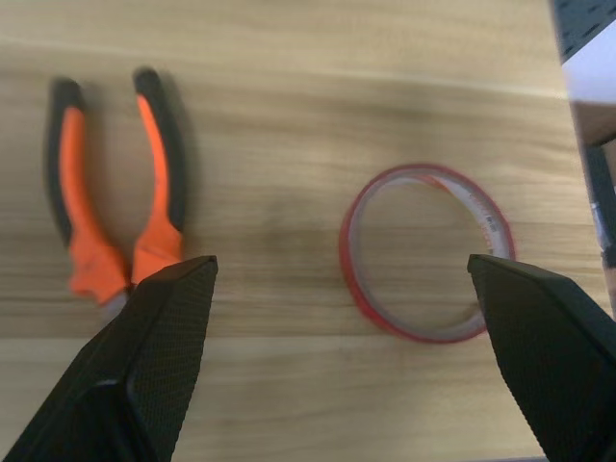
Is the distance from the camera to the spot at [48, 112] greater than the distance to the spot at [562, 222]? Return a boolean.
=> false
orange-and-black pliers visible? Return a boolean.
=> true
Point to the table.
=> [289, 125]
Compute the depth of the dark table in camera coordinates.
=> can't see any dark table
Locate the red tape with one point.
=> [427, 251]
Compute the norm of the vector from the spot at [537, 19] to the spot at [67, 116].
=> 0.262 meters
